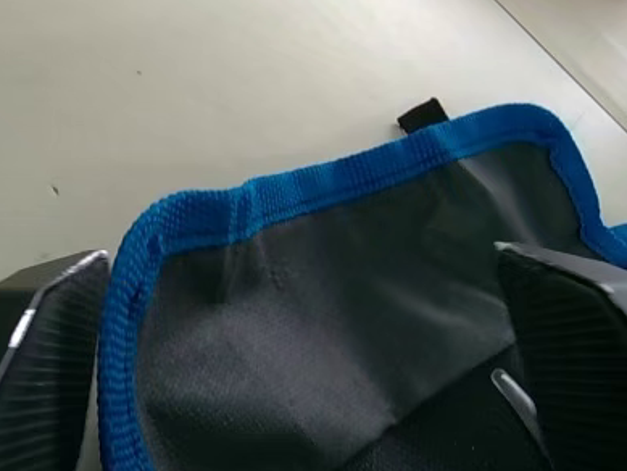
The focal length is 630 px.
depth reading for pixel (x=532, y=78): 255 mm.
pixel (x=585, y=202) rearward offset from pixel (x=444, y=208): 32 mm.
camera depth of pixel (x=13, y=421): 60 mm.
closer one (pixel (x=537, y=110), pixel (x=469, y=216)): Pixel (x=469, y=216).
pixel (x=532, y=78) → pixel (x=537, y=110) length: 69 mm.
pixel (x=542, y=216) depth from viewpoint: 184 mm.
